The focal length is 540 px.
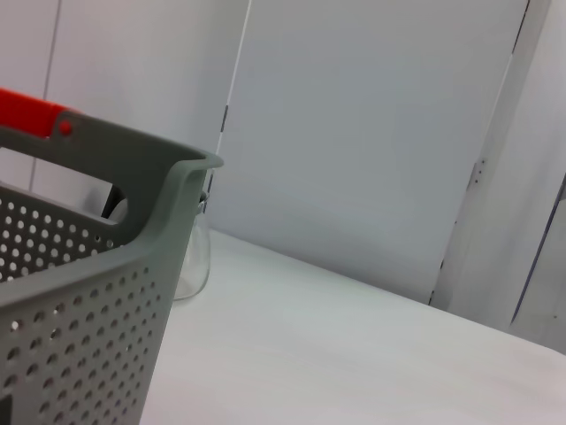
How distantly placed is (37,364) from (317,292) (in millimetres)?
528

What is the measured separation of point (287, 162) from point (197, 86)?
175 mm

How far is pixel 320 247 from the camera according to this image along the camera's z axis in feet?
2.739

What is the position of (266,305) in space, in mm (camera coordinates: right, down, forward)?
(-12, 102, 610)

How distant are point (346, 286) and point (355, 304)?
0.208ft

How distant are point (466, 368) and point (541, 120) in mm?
409

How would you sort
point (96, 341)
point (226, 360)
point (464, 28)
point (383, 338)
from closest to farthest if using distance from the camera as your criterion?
point (96, 341), point (226, 360), point (383, 338), point (464, 28)

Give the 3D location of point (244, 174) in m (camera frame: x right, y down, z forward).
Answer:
(-0.052, -0.065, 0.850)

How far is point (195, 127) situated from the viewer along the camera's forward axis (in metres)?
0.810

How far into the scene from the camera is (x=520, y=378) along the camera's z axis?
593 mm

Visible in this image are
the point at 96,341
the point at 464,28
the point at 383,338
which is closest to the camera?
the point at 96,341

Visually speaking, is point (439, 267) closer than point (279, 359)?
No

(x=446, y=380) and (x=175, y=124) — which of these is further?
(x=175, y=124)

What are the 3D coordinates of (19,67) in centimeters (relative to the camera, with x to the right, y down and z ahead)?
(-22.3, -12.9, 47.2)

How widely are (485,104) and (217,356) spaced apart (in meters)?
0.520

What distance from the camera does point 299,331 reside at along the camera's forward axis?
0.564 meters

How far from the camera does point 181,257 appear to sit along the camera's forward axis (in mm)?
287

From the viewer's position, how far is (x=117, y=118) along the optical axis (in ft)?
2.017

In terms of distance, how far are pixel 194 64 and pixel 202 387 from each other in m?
0.485

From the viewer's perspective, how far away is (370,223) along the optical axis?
81.0cm

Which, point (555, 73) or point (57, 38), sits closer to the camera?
point (57, 38)

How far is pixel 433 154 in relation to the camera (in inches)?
30.55

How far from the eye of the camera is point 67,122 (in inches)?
13.63
